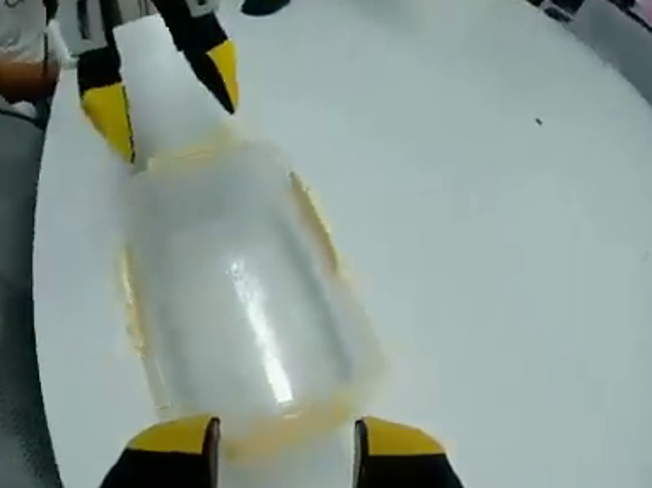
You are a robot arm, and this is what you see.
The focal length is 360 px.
Input: The white table at 535,236 or point 456,301: which one is farther away from the camera?
Output: The white table at 535,236
Input: Point 192,277 or point 471,99: which one is farther away from the camera?
Output: Point 471,99
Input: Point 145,449 or point 65,260: which one is farther away from the camera?
Output: Point 65,260
Input: Point 106,38 or point 526,193: which one is farther away from the camera?
Output: Point 526,193
